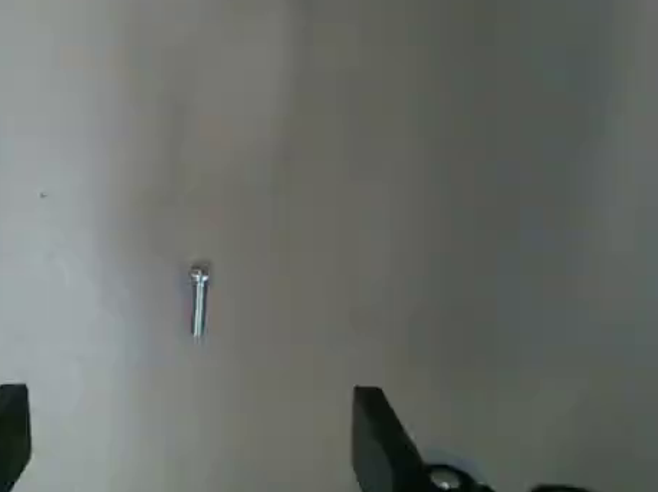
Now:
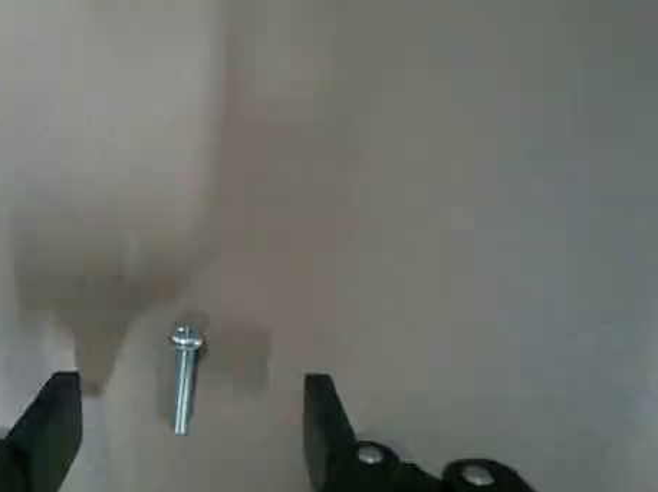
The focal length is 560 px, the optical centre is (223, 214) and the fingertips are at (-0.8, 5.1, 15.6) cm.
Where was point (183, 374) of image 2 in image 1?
[198, 300]
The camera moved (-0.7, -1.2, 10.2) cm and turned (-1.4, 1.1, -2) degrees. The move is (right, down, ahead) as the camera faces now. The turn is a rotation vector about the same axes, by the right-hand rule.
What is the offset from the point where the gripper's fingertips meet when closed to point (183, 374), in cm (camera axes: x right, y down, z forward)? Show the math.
Same point in image 1: (198, 300)
Lens distortion: small
Without the rotation = (198, 300) rotated by (1.4, -1.1, 2) degrees = (185, 285)
Parallax in y = 285 - 374 = -89 px
Pixels from centre = 285 - 214 = 71 px
Depth = (focal length * move down - pixels from centre * move ahead) / parallax = (560 * (-1.2) - 71 * 10.2) / (-89) = (-672 - 724.2) / (-89) = -1396.2 / (-89) = 15.7 cm
Right of the camera = (x - centre x) * depth / focal length = (183 - 223) * 15.7 / 560 = -1.1 cm
Down from the camera = (y - centre y) * depth / focal length = (374 - 214) * 15.7 / 560 = 4.5 cm
Offset = (right, down, depth) - fingertips = (-1.1, 4.5, 15.7) - (-0.8, 5.1, 15.6) = (-0.3, -0.6, 0.1) cm
Between the fingers? yes
